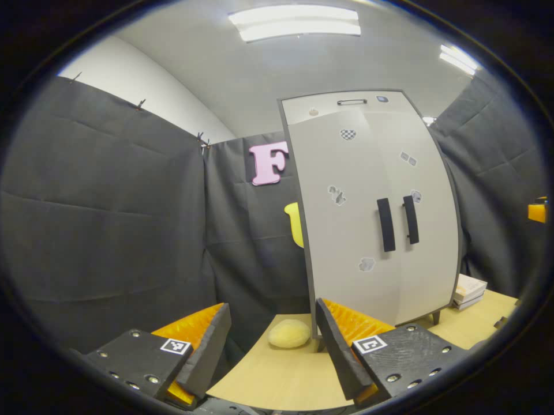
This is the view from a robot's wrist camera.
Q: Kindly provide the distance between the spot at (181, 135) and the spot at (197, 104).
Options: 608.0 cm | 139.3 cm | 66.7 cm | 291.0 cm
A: 139.3 cm
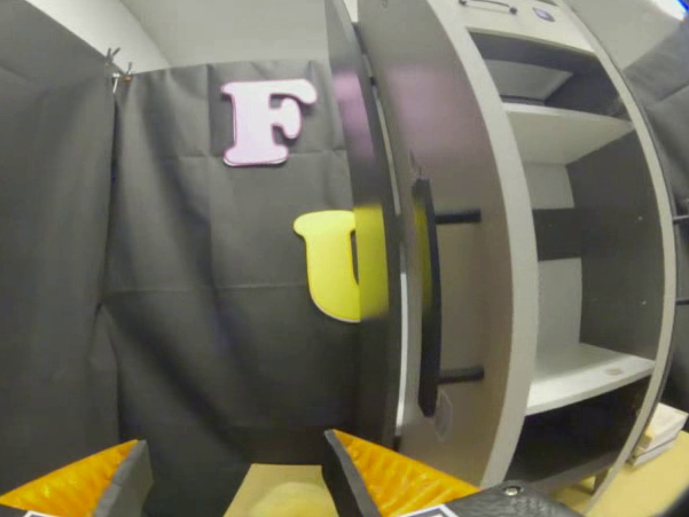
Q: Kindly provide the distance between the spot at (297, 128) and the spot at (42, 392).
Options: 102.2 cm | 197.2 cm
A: 102.2 cm
